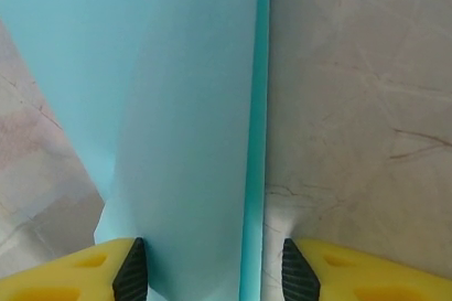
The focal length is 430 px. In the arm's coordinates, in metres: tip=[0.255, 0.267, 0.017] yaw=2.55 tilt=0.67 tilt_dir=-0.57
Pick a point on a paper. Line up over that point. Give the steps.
Paper: pixel (133, 30)
Spot straight below the gripper: (220, 254)
Gap right in the picture ~ -0.026 m
Gap up in the picture ~ 0.044 m
Picture right, in the arm's axes = (cos(yaw), sin(yaw)) = (cos(2.55), sin(2.55)) = (-0.830, 0.558)
Picture up, in the arm's axes = (-sin(yaw), cos(yaw)) = (-0.558, -0.830)
Move = gap right * picture right + gap up * picture up = -0.026 * (-0.830, 0.558) + 0.044 * (-0.558, -0.830) = (-0.003, -0.051) m
Goal = tip + move = (0.255, 0.267) + (-0.003, -0.051) = (0.252, 0.216) m
Length of the move = sqrt((-0.003)**2 + (-0.051)**2) = 0.051 m
Already lined up (within 0.02 m)? 0.051 >= 0.02, so no
